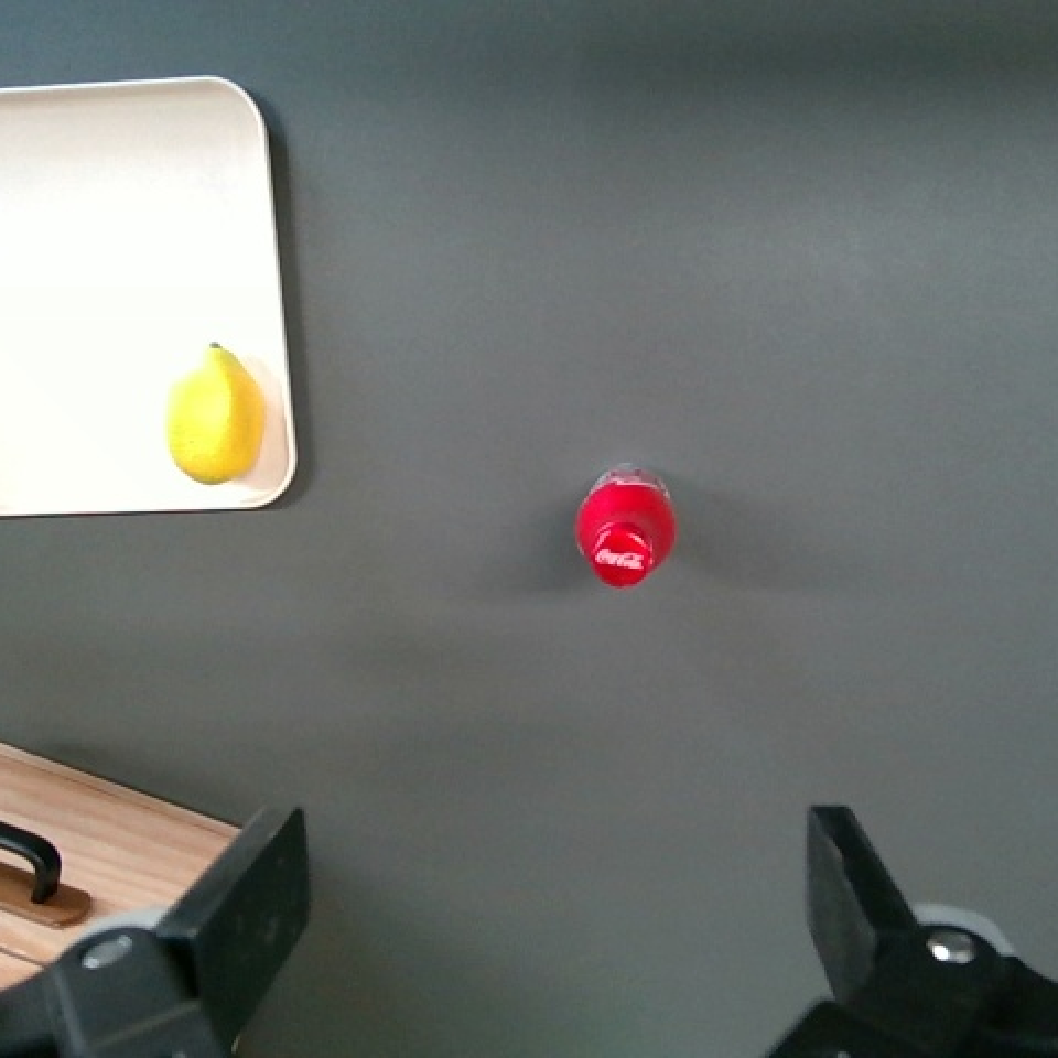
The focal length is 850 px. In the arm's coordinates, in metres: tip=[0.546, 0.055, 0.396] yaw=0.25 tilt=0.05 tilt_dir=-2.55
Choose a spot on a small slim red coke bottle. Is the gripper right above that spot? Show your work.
Small slim red coke bottle: pixel (627, 512)
Going straight down, the gripper lands at: (605, 569)
Gap right in the picture ≈ 0.010 m
Gap up in the picture ≈ 0.024 m
Picture right, in the arm's axes = (cos(yaw), sin(yaw)) = (cos(0.25), sin(0.25)) = (0.969, 0.247)
Picture up, in the arm's axes = (-sin(yaw), cos(yaw)) = (-0.247, 0.969)
Move = gap right × picture right + gap up × picture up = 0.010 × (0.969, 0.247) + 0.024 × (-0.247, 0.969) = (0.004, 0.026) m
Goal = tip + move = (0.546, 0.055) + (0.004, 0.026) = (0.550, 0.081) m
Length of the move = √(0.004² + 0.026²) = 0.026 m
Lined up (within 0.02 m)? 0.026 ≥ 0.02, so no
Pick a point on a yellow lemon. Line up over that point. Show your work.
Yellow lemon: pixel (217, 402)
Going straight down, the gripper lands at: (605, 569)
Gap right in the picture ≈ -0.235 m
Gap up in the picture ≈ 0.082 m
Picture right, in the arm's axes = (cos(yaw), sin(yaw)) = (cos(0.25), sin(0.25)) = (0.969, 0.247)
Picture up, in the arm's axes = (-sin(yaw), cos(yaw)) = (-0.247, 0.969)
Move = gap right × picture right + gap up × picture up = -0.235 × (0.969, 0.247) + 0.082 × (-0.247, 0.969) = (-0.248, 0.021) m
Goal = tip + move = (0.546, 0.055) + (-0.248, 0.021) = (0.298, 0.076) m
Length of the move = √((-0.248)² + 0.021²) = 0.249 m
Lined up before the move (within 0.02 m)? 0.249 ≥ 0.02, so no
